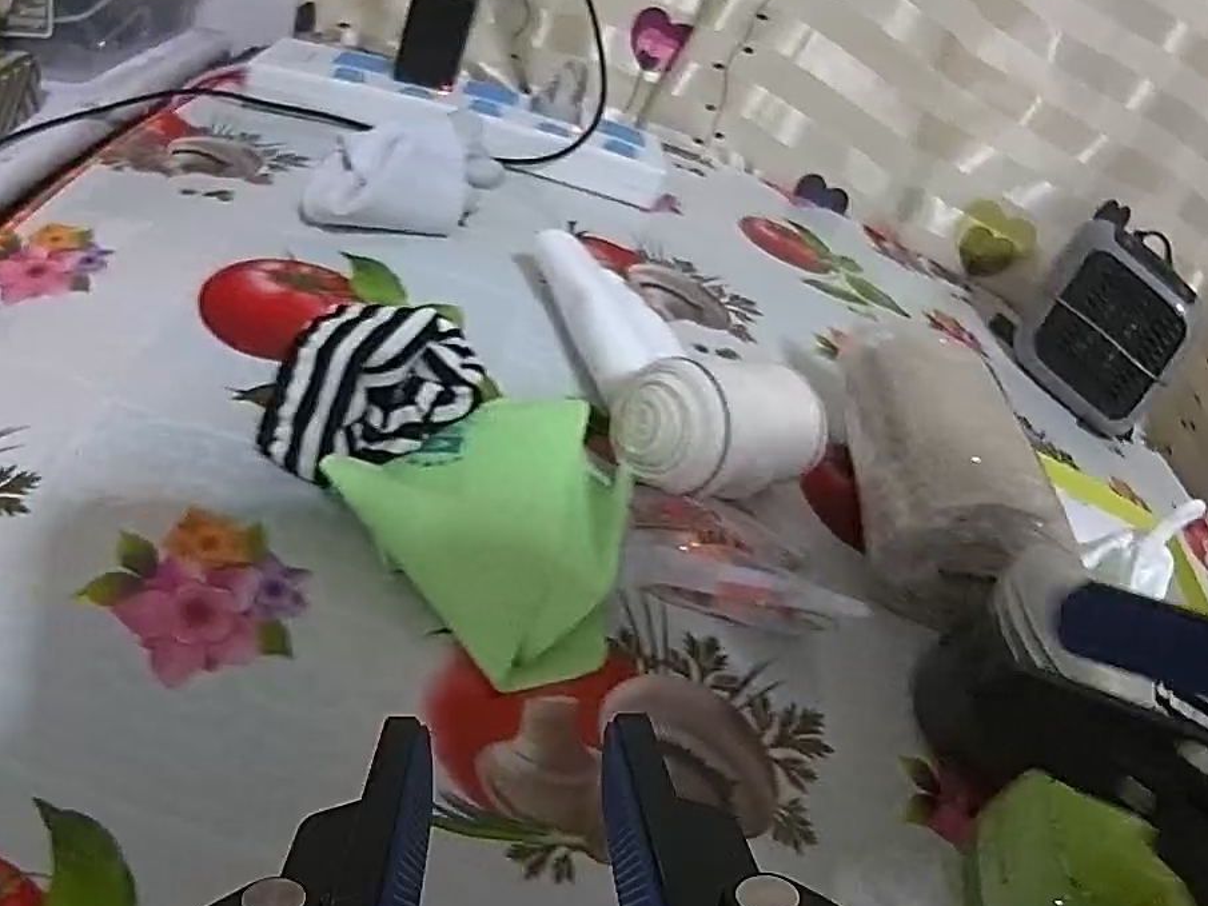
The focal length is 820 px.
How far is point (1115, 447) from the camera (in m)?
0.496
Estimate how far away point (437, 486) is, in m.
0.239
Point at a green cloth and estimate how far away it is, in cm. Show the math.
Position in the image: (499, 517)
Endpoints: (446, 430), (605, 639)
Span in pixels = √((605 - 446)² + (639 - 430)²) = 263 px
Real span ≈ 8.1 cm
Depth = focal length × real span / span in pixels = 820 × 8.1 / 263 = 25.3 cm
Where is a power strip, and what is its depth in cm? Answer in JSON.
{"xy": [322, 76], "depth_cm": 41.4}
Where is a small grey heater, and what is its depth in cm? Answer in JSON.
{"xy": [1108, 330], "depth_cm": 44.9}
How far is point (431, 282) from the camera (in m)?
0.332
